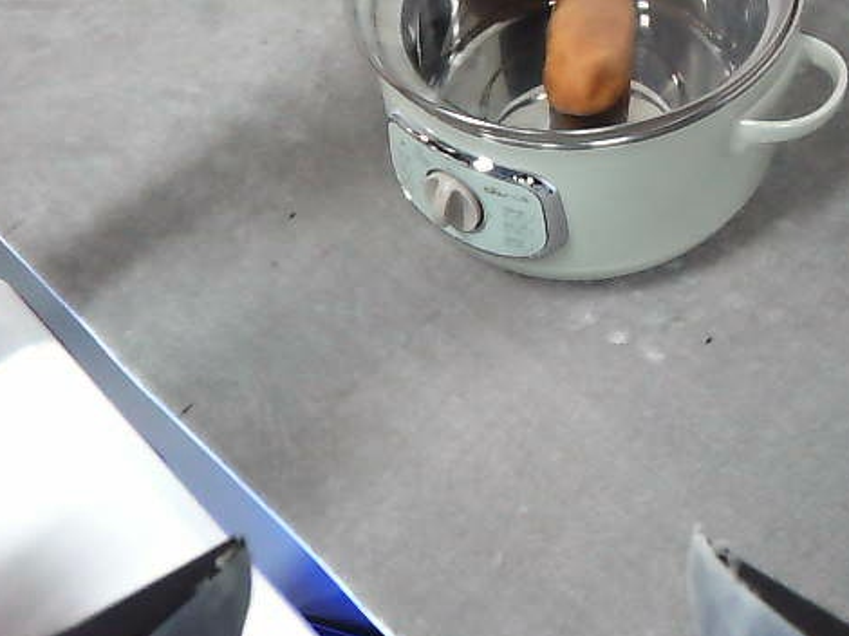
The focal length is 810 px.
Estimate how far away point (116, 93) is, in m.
0.648
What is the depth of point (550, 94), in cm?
49.9
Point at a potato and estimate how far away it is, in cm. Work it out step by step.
Pixel: (591, 44)
Endpoints: (546, 50), (632, 58)
Span in the image = √((632 − 546)² + (58 − 50)²) = 86 px
Physical span ≈ 5.1 cm
Depth = focal length × physical span ÷ span in the image = 810 × 5.1 ÷ 86 = 48.0 cm
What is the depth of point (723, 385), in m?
0.480
